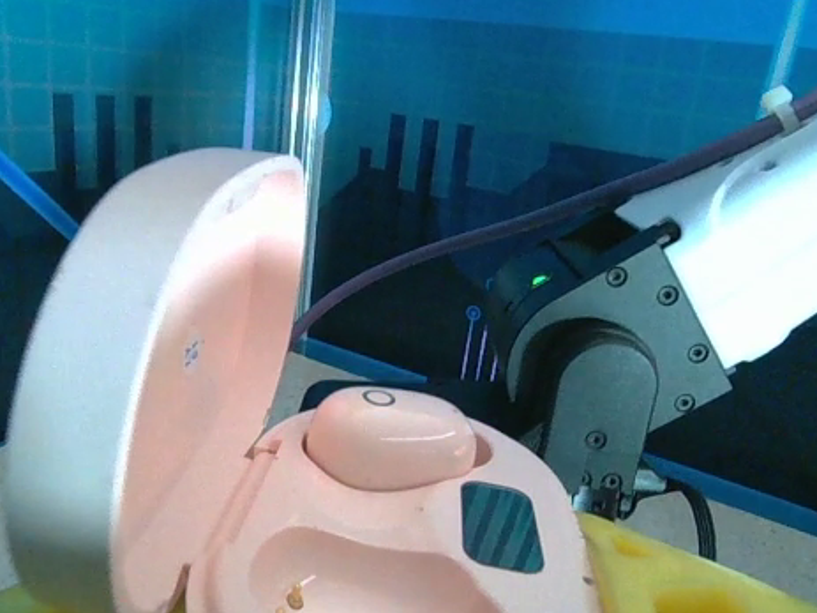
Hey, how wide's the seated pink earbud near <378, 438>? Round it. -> 2cm
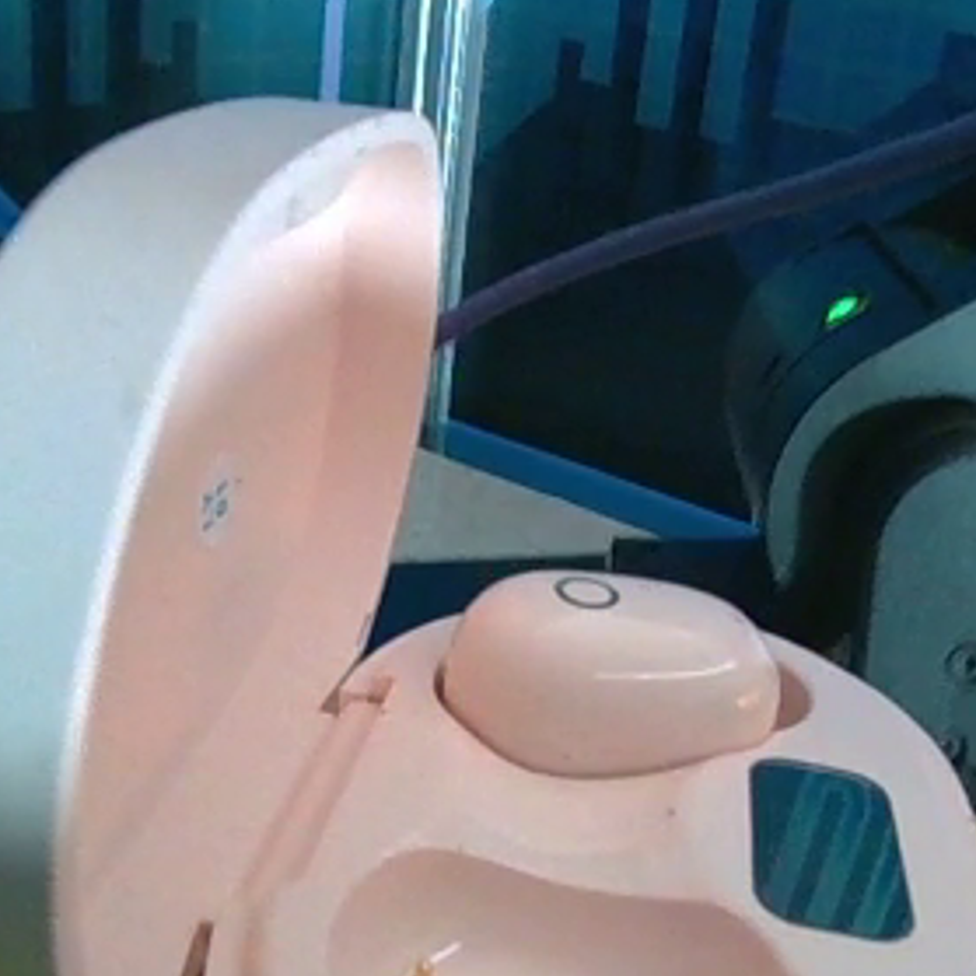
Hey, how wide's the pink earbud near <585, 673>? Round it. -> 2cm
